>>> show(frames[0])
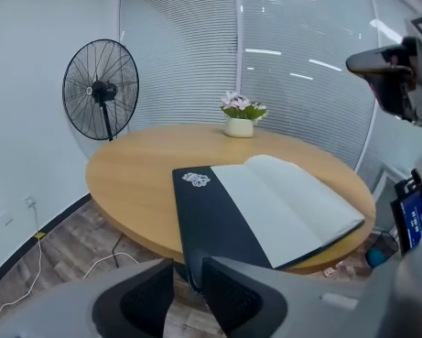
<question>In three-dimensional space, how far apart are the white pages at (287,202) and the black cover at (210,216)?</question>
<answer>Around 5 inches.</answer>
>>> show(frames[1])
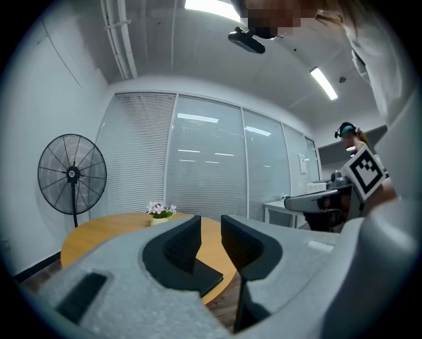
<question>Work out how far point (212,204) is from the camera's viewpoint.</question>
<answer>48 inches from the camera.</answer>
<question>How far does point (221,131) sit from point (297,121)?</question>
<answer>roughly 109 inches</answer>
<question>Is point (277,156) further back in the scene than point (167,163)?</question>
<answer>Yep.</answer>
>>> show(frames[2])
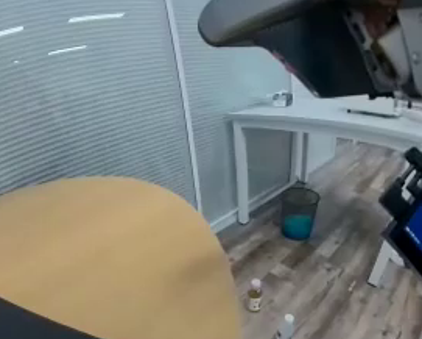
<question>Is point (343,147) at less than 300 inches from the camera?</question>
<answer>Yep.</answer>
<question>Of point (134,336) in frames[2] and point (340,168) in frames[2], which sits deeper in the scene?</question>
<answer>Point (340,168) in frames[2], I'd say.</answer>
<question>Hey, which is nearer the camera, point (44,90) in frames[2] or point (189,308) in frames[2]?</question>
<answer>That would be point (189,308) in frames[2].</answer>
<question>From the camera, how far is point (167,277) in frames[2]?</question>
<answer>9 inches from the camera.</answer>
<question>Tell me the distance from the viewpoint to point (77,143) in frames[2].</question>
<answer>35 inches, roughly.</answer>
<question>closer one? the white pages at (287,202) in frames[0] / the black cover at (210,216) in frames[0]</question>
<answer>It looks like the black cover is nearer.</answer>
